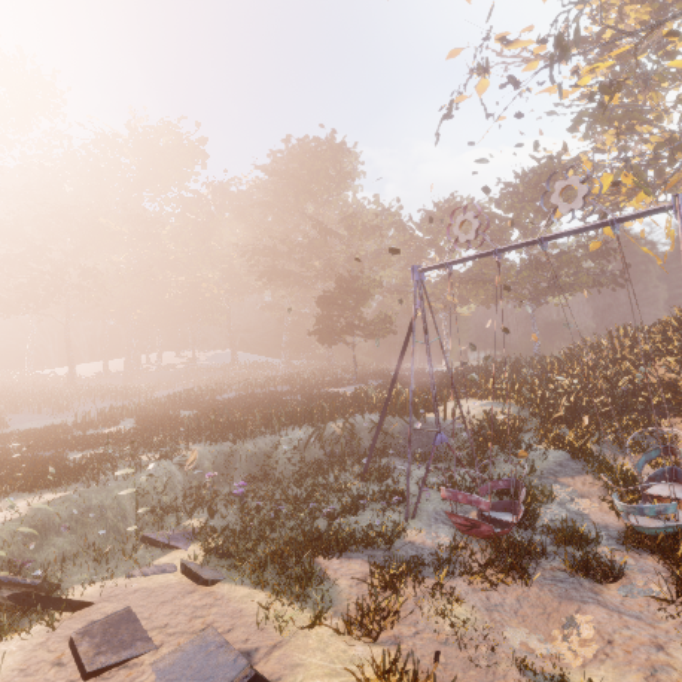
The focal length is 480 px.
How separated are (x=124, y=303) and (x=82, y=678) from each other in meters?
56.3

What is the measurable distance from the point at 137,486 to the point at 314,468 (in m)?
6.31

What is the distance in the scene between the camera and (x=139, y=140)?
5531 centimetres

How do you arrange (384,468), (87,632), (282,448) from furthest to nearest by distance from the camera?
(282,448) > (384,468) > (87,632)

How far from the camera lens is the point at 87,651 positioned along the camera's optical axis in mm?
7631

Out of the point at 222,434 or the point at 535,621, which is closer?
the point at 535,621

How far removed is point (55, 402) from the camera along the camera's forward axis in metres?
39.8

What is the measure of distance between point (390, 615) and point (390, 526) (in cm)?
421

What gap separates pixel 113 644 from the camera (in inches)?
309

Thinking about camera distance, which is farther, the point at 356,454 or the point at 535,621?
the point at 356,454

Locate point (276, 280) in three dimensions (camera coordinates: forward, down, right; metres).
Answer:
(49.91, -6.58, -7.04)

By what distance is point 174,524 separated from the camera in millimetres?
12766

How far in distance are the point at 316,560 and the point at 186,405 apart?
23.9 m

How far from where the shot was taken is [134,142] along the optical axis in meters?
55.6

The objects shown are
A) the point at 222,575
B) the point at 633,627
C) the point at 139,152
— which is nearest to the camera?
the point at 633,627

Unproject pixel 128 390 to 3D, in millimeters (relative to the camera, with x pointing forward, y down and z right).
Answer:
(46953, 4802, -21273)

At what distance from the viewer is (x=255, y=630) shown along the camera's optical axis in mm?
8031

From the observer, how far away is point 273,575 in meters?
9.84

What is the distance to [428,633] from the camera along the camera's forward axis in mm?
7660

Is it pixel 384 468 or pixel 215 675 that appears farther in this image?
pixel 384 468

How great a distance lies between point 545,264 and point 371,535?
3729 centimetres

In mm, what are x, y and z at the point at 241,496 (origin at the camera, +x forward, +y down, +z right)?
(14119, 4400, -2910)

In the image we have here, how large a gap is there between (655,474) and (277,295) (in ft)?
227
